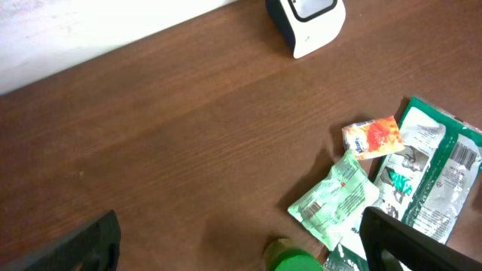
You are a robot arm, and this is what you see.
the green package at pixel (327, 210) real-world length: 111mm
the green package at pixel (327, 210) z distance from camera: 340mm
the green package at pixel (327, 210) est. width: 66mm
